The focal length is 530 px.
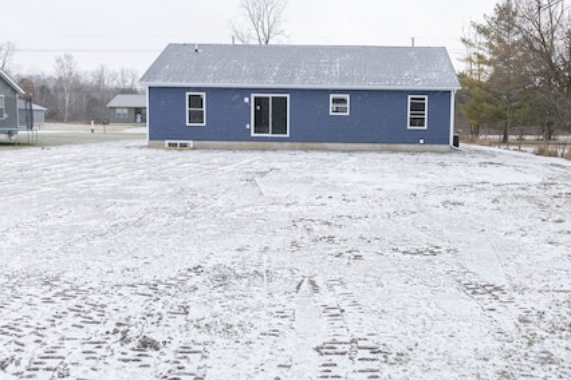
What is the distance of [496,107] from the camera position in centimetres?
2813

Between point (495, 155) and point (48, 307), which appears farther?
point (495, 155)

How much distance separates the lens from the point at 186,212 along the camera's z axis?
7096mm

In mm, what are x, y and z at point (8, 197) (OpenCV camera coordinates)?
(-4023, 93, 8296)

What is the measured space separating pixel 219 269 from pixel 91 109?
69759mm

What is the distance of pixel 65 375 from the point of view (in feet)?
9.16

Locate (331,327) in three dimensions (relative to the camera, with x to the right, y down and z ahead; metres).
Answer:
(0.29, 0.84, 3.32)

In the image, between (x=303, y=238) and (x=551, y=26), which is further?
(x=551, y=26)

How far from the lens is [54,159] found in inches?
582

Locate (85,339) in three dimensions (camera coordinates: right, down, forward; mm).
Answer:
(-1118, 838, 3188)

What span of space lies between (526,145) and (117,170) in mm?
22918

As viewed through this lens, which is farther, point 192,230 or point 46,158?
point 46,158

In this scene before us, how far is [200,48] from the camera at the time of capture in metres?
22.5

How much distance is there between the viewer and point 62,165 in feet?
43.6

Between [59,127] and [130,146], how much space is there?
1277 inches

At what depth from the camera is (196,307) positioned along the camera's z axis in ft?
12.0

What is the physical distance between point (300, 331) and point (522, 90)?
2387 centimetres

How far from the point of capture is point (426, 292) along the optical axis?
3.91 metres

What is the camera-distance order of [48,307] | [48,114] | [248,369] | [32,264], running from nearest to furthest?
[248,369], [48,307], [32,264], [48,114]

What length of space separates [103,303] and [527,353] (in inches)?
106

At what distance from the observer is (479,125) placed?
30.1 meters

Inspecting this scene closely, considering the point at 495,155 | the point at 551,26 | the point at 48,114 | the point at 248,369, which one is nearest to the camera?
the point at 248,369

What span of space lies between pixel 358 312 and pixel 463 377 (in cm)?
98
